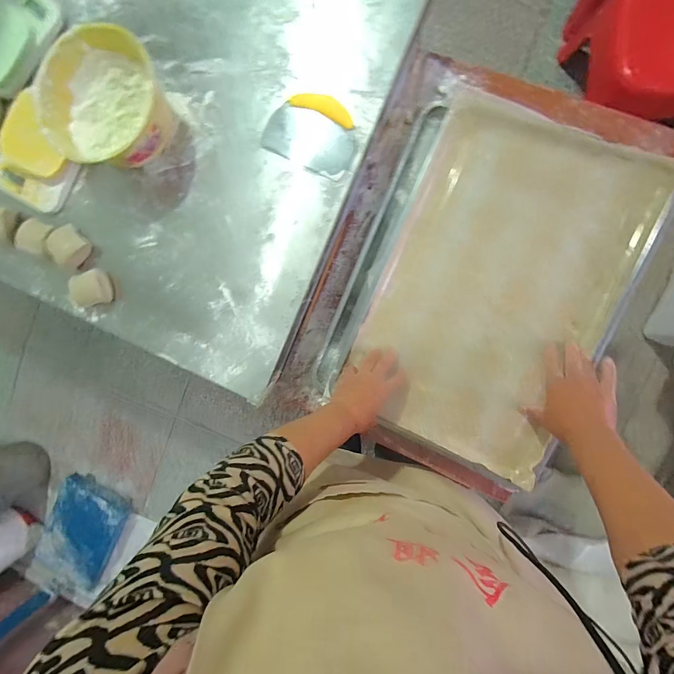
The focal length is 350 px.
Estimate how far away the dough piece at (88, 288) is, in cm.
63.4
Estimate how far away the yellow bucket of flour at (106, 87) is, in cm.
58.0
